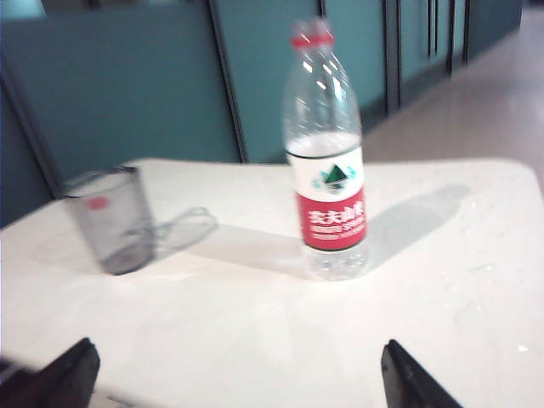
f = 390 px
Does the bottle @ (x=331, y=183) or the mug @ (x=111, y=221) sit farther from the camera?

It's the mug.

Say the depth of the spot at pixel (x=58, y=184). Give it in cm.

It's 145.5cm away.

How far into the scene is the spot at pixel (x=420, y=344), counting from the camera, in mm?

About 287mm from the camera.

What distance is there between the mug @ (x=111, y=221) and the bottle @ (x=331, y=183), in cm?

About 23.6cm.

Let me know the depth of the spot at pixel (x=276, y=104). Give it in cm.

246.3cm from the camera.

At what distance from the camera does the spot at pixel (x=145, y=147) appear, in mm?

Approximately 1748mm.

